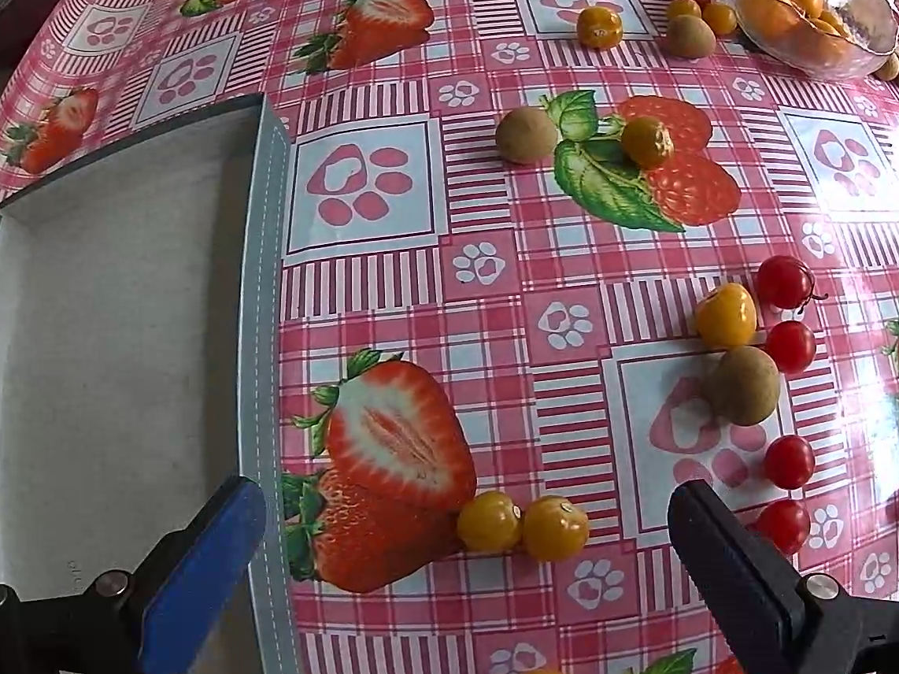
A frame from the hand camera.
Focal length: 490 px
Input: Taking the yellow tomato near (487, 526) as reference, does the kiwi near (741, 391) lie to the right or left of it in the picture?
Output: right
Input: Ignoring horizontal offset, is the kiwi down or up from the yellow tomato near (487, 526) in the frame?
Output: up
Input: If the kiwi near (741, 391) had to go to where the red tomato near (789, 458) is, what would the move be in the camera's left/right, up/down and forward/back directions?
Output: right: 0.021 m, down: 0.024 m and back: 0.004 m
